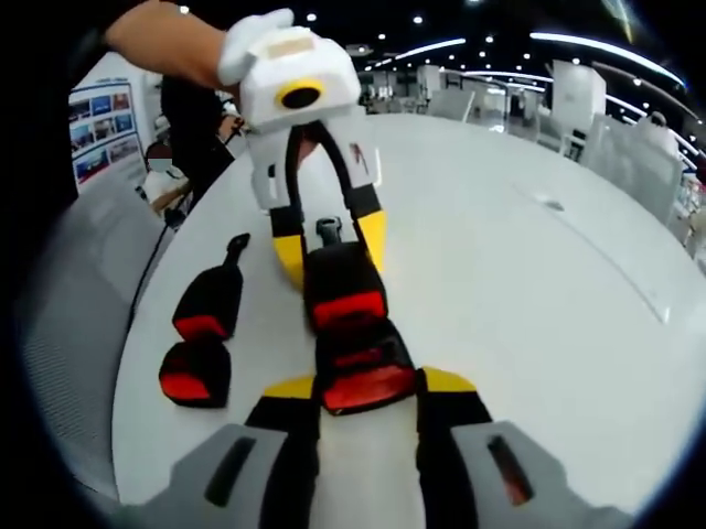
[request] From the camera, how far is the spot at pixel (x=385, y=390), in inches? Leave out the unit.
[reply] 3.9
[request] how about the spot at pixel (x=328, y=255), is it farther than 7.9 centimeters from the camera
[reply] yes
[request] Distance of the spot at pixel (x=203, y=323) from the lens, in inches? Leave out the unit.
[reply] 5.4
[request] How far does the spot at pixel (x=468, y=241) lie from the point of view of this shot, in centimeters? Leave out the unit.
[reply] 21.5
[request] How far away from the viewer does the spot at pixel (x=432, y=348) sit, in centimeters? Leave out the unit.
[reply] 13.8
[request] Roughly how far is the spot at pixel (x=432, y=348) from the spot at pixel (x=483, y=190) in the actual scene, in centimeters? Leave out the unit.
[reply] 27.9
